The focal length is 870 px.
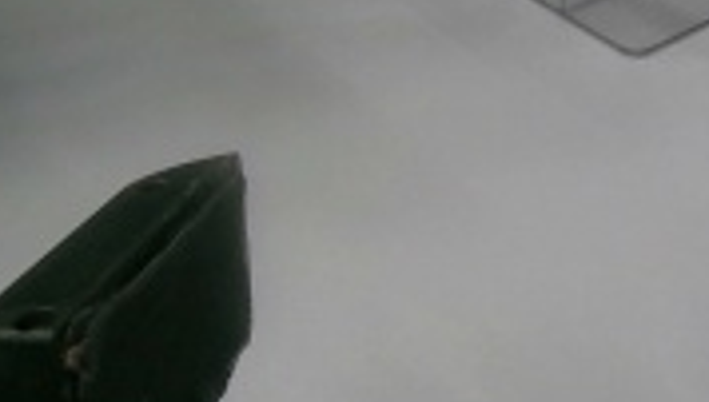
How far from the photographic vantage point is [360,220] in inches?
10.52

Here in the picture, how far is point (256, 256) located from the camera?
0.26 m

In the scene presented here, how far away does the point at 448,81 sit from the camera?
315mm

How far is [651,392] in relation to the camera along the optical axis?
0.669 ft

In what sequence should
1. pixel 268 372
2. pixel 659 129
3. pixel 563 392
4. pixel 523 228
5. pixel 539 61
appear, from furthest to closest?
pixel 539 61
pixel 659 129
pixel 523 228
pixel 268 372
pixel 563 392

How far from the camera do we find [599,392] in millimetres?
207

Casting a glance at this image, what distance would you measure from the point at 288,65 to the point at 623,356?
0.18 metres

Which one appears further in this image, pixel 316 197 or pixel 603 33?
pixel 603 33

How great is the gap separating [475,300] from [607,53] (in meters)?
0.13

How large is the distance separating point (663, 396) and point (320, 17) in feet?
0.72

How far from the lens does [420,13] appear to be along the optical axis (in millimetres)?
355

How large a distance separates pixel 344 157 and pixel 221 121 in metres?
0.05

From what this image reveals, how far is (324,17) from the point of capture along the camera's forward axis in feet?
1.19

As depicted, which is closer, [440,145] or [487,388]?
[487,388]

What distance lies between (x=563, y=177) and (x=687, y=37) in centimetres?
9.2

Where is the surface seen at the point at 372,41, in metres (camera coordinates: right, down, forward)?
(0.008, -0.063, 0.344)

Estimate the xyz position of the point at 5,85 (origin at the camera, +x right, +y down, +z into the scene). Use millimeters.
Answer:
(-133, -45, 359)

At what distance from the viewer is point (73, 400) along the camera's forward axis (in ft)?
0.23

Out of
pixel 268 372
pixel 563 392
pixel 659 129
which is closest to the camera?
pixel 563 392

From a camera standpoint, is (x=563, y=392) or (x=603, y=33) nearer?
(x=563, y=392)

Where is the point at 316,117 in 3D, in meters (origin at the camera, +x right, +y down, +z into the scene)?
(-0.012, -0.030, 0.312)

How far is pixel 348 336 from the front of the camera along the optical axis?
235 mm
